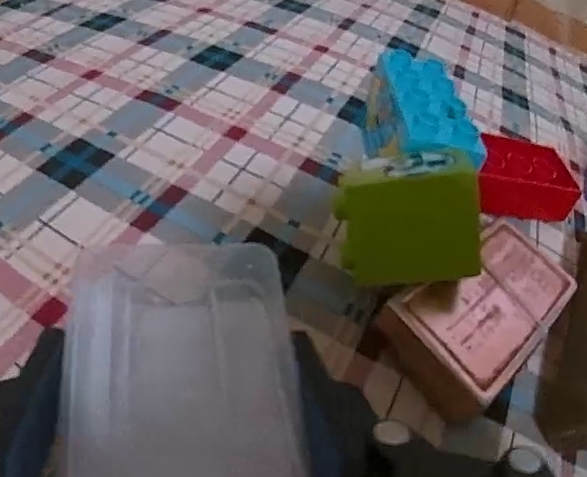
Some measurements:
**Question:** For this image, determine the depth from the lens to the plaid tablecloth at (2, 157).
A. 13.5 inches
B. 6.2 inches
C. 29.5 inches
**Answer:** B

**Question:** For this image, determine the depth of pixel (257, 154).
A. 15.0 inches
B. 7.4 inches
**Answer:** B

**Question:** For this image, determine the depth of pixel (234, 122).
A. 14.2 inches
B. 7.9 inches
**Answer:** B

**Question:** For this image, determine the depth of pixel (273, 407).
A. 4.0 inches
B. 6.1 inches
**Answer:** A

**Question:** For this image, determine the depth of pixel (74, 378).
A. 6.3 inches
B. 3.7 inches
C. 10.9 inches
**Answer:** B

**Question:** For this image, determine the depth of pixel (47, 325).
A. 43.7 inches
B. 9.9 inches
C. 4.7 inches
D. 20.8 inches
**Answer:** C

